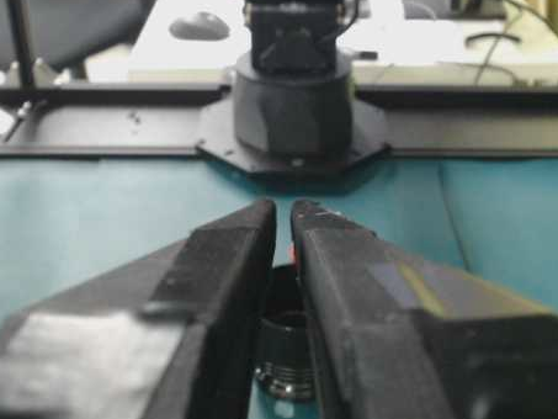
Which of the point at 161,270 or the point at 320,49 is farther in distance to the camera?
the point at 320,49

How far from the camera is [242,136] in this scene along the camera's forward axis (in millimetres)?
829

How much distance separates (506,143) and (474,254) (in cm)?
25.2

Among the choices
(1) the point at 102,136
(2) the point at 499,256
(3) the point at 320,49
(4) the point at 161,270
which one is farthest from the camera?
(1) the point at 102,136

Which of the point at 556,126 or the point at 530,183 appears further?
the point at 556,126

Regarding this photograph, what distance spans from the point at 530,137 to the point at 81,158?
509 millimetres

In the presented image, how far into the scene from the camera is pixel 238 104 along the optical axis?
81.3 centimetres

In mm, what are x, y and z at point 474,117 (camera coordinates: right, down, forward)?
(242, -114, 945)

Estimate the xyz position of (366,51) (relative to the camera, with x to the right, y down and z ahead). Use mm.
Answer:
(140, -255, 1237)

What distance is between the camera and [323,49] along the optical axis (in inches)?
29.36

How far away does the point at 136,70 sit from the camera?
1228 mm

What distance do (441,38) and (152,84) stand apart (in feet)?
1.78

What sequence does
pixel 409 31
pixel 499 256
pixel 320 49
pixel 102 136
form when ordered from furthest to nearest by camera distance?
pixel 409 31 > pixel 102 136 > pixel 320 49 > pixel 499 256

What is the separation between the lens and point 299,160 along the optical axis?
0.80 metres

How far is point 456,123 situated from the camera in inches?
36.40

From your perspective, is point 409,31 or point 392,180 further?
point 409,31

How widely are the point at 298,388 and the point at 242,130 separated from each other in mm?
384

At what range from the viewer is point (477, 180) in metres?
0.80

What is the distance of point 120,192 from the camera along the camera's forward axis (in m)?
0.78

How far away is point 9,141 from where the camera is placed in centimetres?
89.6

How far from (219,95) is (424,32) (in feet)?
1.62

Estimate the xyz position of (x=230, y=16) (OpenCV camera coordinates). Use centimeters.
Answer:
(-8.8, -35.3, 141.9)

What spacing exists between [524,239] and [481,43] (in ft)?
2.21
